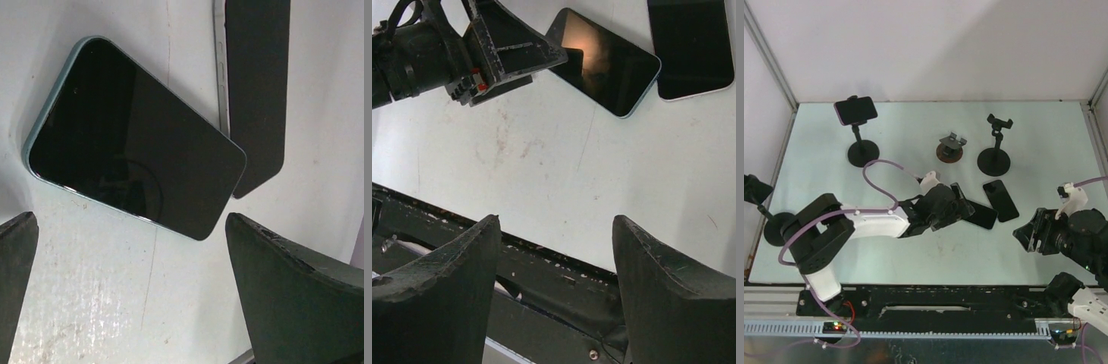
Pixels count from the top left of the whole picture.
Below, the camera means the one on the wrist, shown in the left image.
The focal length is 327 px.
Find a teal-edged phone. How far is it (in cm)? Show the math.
Location: (136, 170)
Edge pixels: (109, 205), (168, 90)
Size in the image = sqrt((168 - 109)**2 + (205 - 90)**2) = 129 px
Physical size ~ 7.1 cm
Distance from the camera = focal length * physical size / size in the image = 327 * 7.1 / 129 = 18.0 cm
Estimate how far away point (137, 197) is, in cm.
18.8
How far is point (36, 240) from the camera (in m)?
0.15
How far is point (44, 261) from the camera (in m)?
0.17
